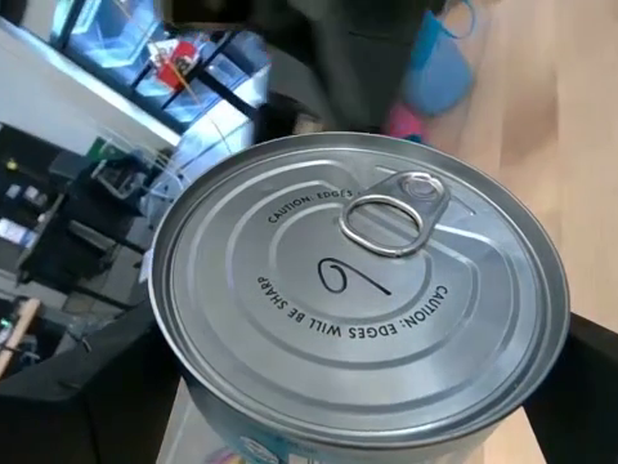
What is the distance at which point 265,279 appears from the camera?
86 millimetres

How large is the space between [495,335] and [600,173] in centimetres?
31.1

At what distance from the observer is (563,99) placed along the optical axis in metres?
0.385

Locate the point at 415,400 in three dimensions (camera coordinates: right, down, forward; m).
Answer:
(0.019, 0.030, 0.074)

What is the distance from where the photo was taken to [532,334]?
8.2cm

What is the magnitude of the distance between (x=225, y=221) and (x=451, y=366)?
5.6cm

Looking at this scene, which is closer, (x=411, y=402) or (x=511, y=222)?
(x=411, y=402)

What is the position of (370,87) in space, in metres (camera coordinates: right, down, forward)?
(0.024, -0.057, 0.165)

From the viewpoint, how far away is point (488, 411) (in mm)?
73

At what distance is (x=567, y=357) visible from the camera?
80 mm

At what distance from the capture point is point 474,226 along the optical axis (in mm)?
98

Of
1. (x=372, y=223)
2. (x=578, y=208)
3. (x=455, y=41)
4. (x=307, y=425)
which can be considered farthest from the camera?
(x=455, y=41)

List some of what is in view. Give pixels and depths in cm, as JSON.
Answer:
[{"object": "silver-lidded can", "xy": [358, 303], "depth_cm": 8.5}]

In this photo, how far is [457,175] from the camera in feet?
0.352

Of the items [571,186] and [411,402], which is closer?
[411,402]

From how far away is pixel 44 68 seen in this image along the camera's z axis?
3.441 metres

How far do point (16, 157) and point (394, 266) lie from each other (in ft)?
13.523
